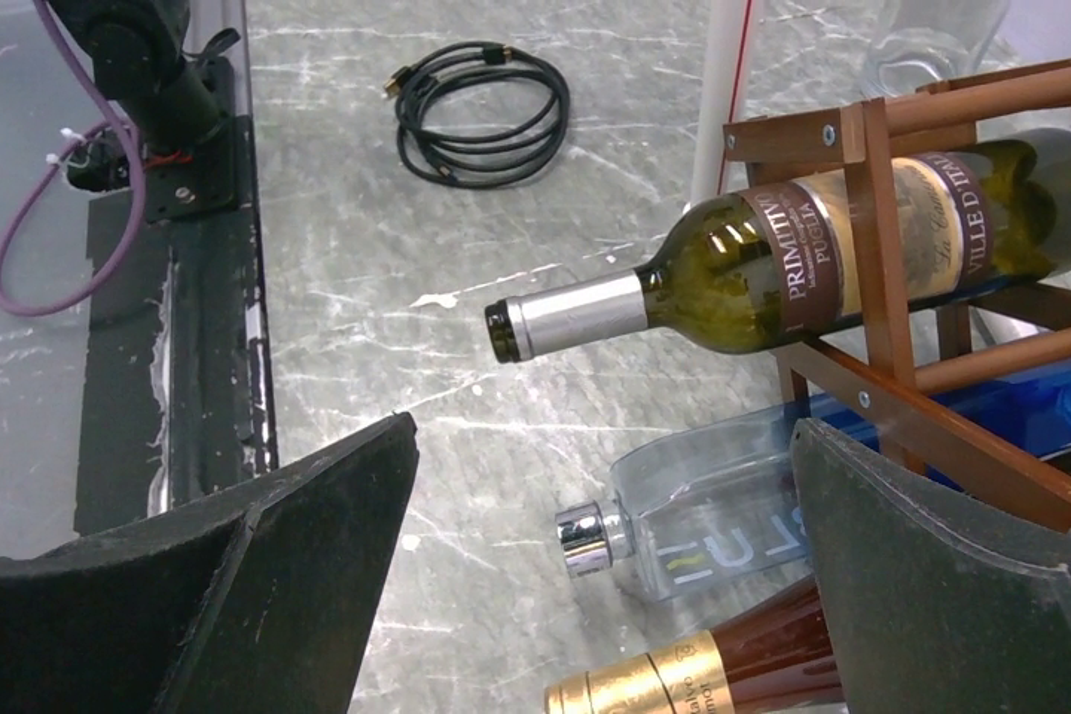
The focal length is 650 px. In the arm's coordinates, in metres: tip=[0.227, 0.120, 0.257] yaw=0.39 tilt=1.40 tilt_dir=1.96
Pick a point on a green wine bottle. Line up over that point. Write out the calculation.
Green wine bottle: pixel (745, 283)
Going straight down, the gripper lands at: (618, 611)
Offset right in the picture: about 0.056 m
Offset up in the picture: about 0.104 m
Picture right, in the arm's axes = (cos(yaw), sin(yaw)) = (cos(0.39), sin(0.39)) = (0.925, 0.380)
Picture up, in the arm's axes = (-sin(yaw), cos(yaw)) = (-0.380, 0.925)
Move = offset right * picture right + offset up * picture up = 0.056 * (0.925, 0.380) + 0.104 * (-0.380, 0.925) = (0.012, 0.117) m
New position = tip + move = (0.227, 0.120) + (0.012, 0.117) = (0.239, 0.237) m
Distance to move = sqrt(0.012^2 + 0.117^2) = 0.118 m
Lined up before the move (within 0.02 m)? 0.118 >= 0.02, so no
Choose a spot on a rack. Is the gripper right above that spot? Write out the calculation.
Rack: pixel (851, 137)
Going straight down, the gripper lands at: (618, 611)
Offset right in the picture: about 0.087 m
Offset up in the picture: about 0.125 m
Picture right, in the arm's axes = (cos(yaw), sin(yaw)) = (cos(0.39), sin(0.39)) = (0.925, 0.380)
Picture up, in the arm's axes = (-sin(yaw), cos(yaw)) = (-0.380, 0.925)
Move = offset right * picture right + offset up * picture up = 0.087 * (0.925, 0.380) + 0.125 * (-0.380, 0.925) = (0.033, 0.149) m
New position = tip + move = (0.227, 0.120) + (0.033, 0.149) = (0.260, 0.269) m
Distance to move = sqrt(0.033^2 + 0.149^2) = 0.153 m
Lined up (within 0.02 m)? 0.153 >= 0.02, so no
